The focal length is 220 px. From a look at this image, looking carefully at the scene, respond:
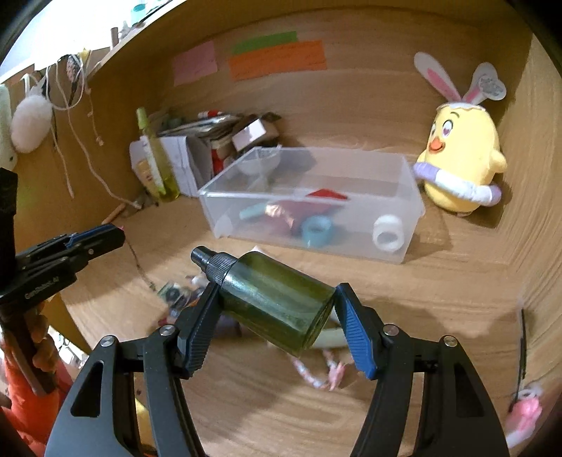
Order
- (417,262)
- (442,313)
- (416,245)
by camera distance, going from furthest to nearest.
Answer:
(416,245)
(417,262)
(442,313)

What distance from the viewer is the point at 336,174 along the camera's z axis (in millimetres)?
342

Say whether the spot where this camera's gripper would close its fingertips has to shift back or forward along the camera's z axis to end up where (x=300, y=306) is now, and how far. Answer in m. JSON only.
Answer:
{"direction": "back", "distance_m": 0.034}

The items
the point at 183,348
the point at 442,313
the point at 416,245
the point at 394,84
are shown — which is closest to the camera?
the point at 183,348

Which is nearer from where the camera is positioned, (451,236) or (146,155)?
(451,236)

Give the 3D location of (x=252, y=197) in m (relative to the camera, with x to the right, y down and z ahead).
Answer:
(-0.026, -0.040, 0.235)

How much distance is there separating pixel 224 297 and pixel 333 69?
42.0 centimetres

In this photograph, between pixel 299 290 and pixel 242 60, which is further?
pixel 242 60

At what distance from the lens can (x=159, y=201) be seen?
0.45 metres

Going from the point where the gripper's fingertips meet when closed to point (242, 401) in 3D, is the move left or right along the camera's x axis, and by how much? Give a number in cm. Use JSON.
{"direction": "left", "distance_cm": 2.9}

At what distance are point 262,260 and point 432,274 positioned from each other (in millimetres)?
203

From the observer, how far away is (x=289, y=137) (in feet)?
1.44

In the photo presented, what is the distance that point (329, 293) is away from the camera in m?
0.10

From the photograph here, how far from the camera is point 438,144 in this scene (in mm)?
233

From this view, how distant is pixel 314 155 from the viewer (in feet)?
1.10

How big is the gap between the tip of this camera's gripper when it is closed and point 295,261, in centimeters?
12.5

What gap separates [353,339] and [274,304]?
0.131 ft

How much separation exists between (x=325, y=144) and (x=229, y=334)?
39.7cm

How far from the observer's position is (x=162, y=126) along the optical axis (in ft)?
1.49

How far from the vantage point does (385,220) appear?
0.19 meters

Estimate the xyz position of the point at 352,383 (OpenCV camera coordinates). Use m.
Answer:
(0.060, 0.119, 0.134)

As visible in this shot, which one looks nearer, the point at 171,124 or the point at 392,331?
the point at 392,331

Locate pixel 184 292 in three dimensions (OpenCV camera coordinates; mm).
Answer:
(-103, 65, 220)

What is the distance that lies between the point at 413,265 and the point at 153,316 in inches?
12.13

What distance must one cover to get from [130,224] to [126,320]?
0.26 m

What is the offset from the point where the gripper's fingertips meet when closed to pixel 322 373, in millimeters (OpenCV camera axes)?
(36, 77, 17)

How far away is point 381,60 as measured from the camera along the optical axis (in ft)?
0.86
